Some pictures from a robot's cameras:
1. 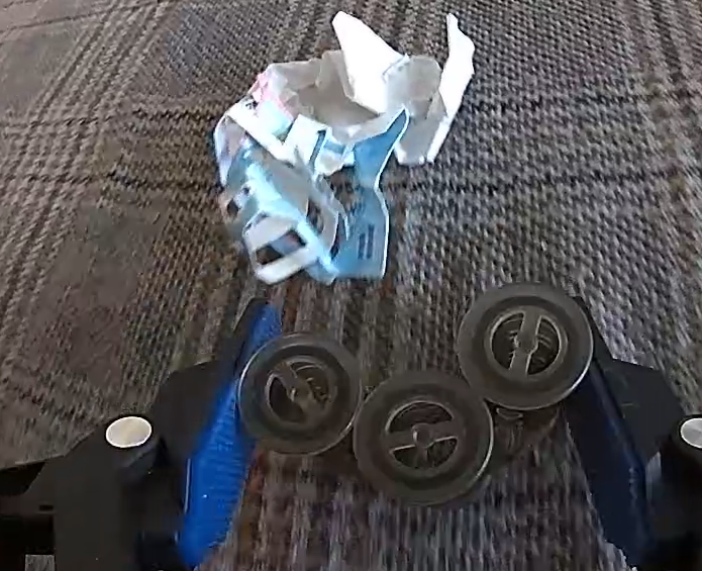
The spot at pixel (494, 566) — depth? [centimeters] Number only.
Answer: 11.1
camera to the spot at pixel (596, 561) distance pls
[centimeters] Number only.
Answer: 10.5
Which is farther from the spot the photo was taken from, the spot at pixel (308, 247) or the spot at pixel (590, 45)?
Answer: spot at pixel (590, 45)
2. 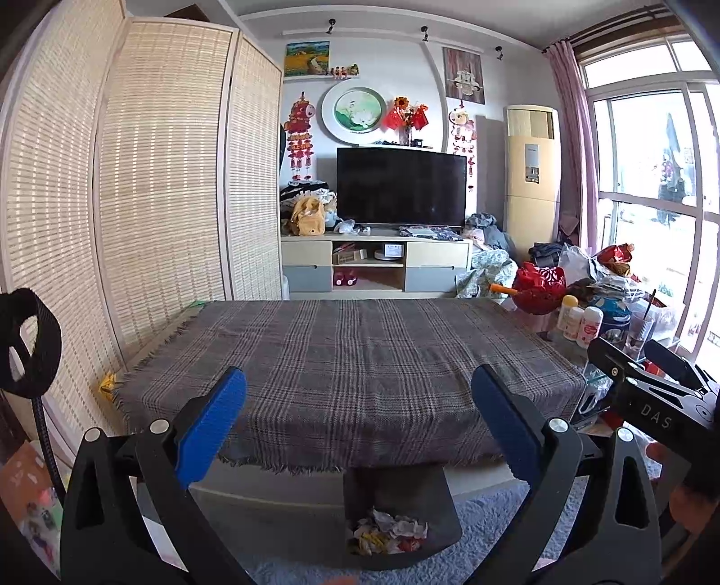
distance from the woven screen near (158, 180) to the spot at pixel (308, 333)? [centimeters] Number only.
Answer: 68.1
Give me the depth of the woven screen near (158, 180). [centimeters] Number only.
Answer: 64.9
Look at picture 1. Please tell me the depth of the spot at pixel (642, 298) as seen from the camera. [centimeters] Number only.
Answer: 12.8
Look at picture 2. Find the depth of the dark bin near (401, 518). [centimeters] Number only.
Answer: 48.9
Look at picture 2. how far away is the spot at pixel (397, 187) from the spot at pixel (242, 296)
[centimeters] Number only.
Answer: 154.9
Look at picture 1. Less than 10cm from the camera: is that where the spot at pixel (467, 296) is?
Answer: no
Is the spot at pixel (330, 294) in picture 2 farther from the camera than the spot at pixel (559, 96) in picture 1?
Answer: yes
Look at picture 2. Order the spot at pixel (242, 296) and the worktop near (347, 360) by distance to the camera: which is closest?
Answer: worktop near (347, 360)
